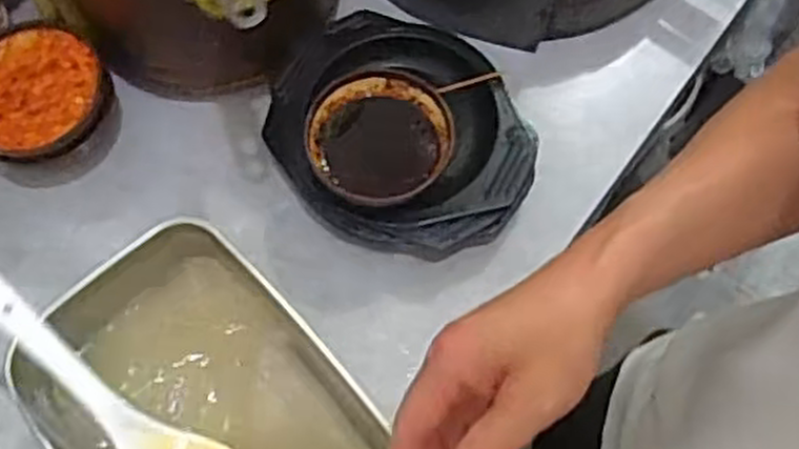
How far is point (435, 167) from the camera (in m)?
0.66
